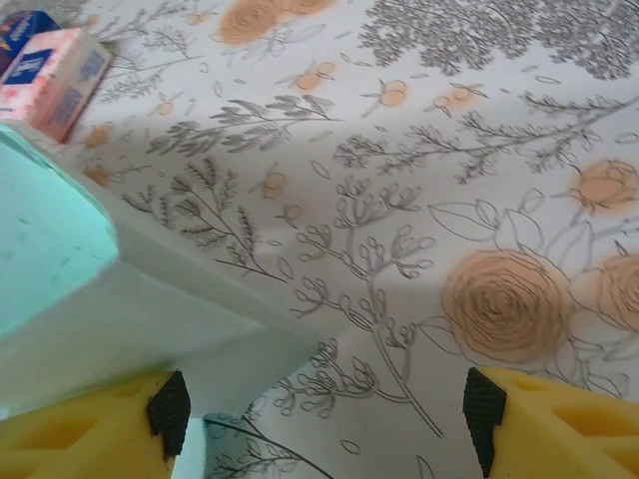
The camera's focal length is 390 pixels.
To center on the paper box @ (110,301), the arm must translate left.
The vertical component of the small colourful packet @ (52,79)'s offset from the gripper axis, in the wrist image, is 6 centimeters up.
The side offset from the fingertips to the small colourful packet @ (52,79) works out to 16 centimeters to the left.
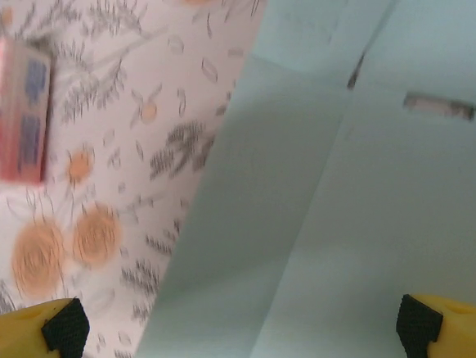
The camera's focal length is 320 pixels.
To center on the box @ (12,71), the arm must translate left.
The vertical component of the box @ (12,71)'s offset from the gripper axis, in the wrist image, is 6 centimeters up.
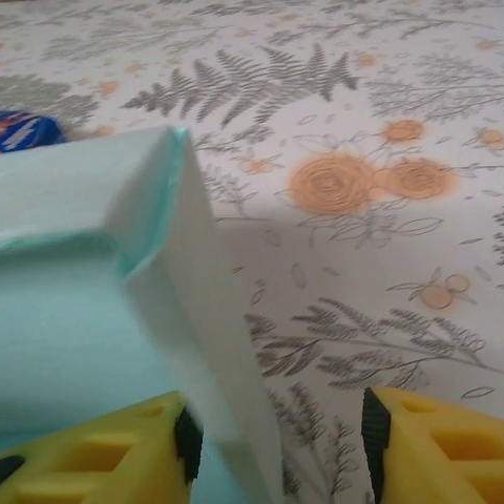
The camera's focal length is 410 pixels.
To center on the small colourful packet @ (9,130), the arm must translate left.
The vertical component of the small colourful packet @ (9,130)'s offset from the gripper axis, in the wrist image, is 4 centimeters up.
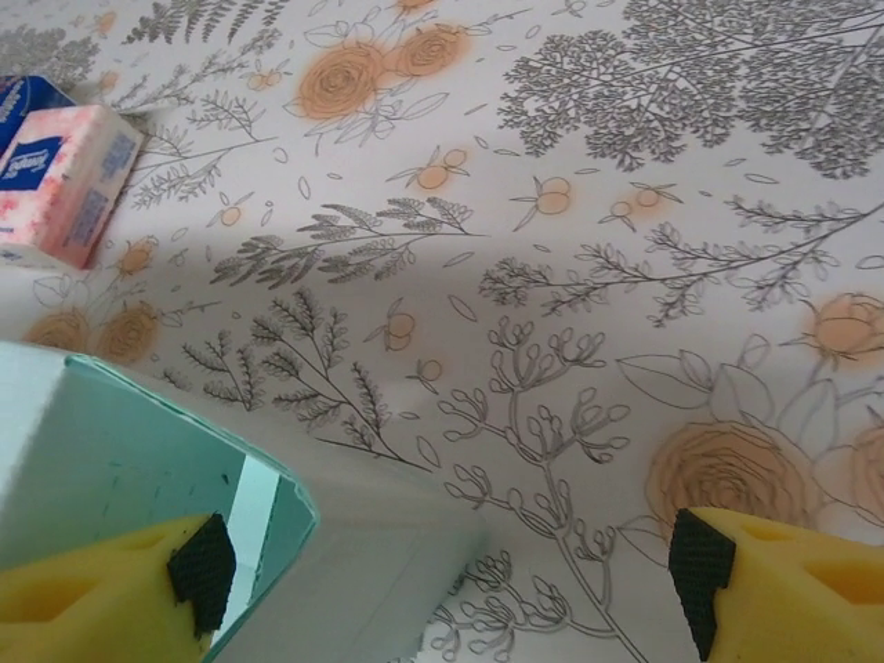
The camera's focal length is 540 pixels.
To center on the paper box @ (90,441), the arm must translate left.
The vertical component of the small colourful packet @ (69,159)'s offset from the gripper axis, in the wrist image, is 4 centimeters up.
